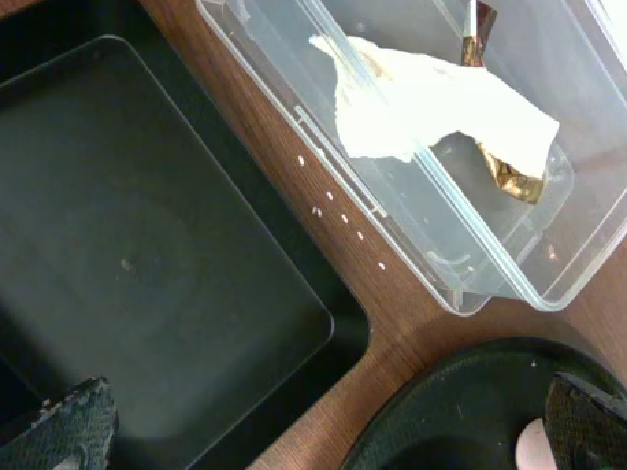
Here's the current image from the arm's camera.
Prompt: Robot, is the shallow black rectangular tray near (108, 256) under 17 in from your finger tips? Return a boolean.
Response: True

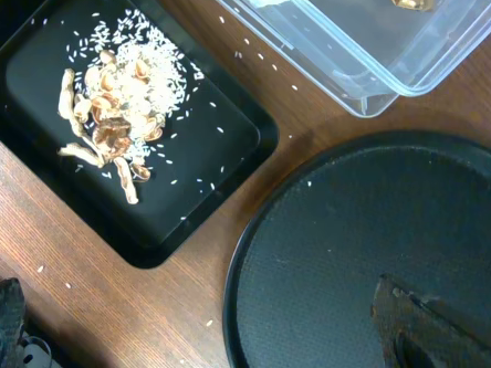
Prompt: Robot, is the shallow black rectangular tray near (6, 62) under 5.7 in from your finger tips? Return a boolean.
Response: False

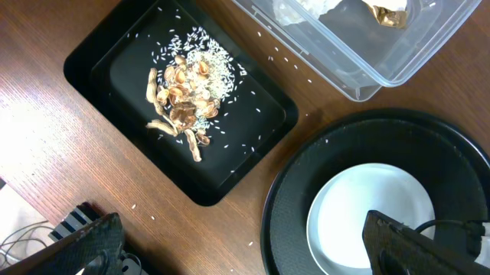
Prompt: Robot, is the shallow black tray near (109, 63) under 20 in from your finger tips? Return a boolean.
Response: True

